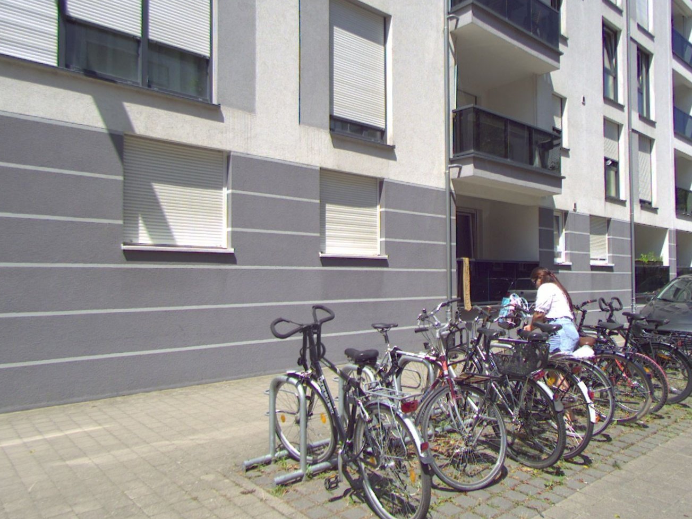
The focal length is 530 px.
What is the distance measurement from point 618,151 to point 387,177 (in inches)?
398

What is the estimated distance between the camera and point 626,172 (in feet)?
51.8

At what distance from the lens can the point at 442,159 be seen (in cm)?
1014

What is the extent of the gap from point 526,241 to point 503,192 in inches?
73.8

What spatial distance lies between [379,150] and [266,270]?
3031 millimetres

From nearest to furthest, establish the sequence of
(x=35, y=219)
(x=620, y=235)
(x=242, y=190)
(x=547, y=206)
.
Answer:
(x=35, y=219) → (x=242, y=190) → (x=547, y=206) → (x=620, y=235)

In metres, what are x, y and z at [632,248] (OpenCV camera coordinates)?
(8.67, -0.32, 15.84)

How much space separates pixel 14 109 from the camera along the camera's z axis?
563 cm

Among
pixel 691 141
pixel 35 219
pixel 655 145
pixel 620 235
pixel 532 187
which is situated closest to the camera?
pixel 35 219

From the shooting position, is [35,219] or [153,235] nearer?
[35,219]

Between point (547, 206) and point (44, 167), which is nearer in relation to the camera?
point (44, 167)

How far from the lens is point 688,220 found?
62.9 ft

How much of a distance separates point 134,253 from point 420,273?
16.8 feet

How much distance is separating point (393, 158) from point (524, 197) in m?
4.30

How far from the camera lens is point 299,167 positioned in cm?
799

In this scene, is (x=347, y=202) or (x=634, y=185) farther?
(x=634, y=185)

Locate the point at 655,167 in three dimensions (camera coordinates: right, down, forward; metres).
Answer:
(10.38, -2.96, 17.55)

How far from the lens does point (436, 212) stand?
9.96 meters

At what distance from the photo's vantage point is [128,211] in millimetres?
6507

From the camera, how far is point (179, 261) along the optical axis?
6.72 m

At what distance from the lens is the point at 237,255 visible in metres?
7.23

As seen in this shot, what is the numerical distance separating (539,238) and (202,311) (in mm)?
8660

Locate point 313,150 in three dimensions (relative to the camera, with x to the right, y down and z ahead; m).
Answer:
(-0.49, -1.62, 8.18)
